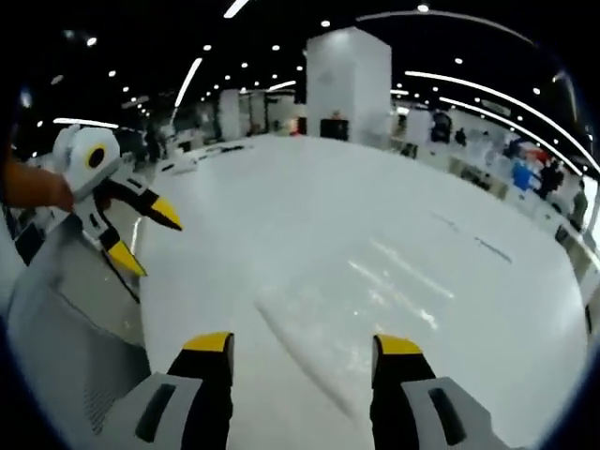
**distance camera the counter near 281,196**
About 454 mm.

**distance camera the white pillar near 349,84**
About 1916 mm.

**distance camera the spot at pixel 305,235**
About 327 mm.

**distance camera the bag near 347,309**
About 210 mm.

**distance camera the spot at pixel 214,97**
About 3671 mm.

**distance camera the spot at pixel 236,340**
About 177 mm.

